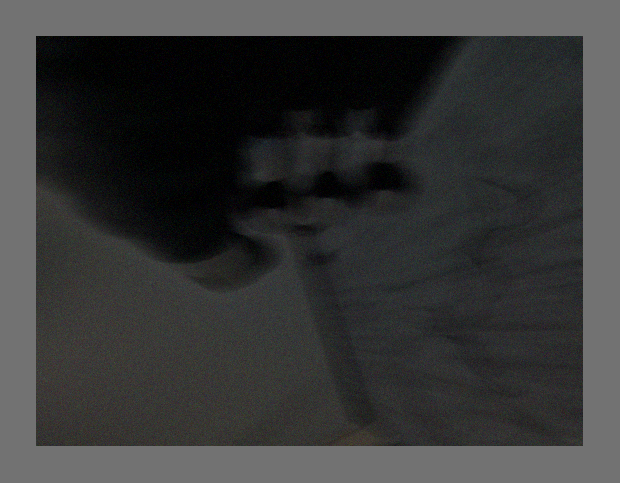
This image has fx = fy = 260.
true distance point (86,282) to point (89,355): 0.37 m.
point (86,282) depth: 1.33 m.
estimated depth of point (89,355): 1.24 m.
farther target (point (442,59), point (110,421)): Point (110,421).
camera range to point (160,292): 1.38 m.
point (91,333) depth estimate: 1.27 m.
